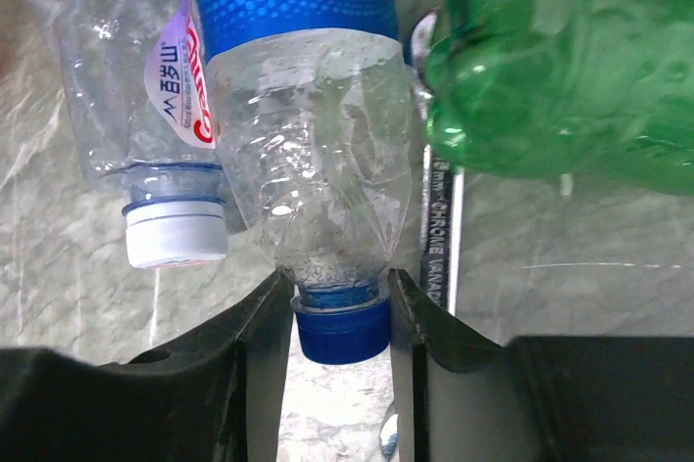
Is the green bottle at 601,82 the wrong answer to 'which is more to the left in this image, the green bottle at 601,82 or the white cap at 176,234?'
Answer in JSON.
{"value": "yes"}
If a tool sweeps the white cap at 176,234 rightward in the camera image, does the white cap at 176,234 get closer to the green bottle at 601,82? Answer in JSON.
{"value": "yes"}
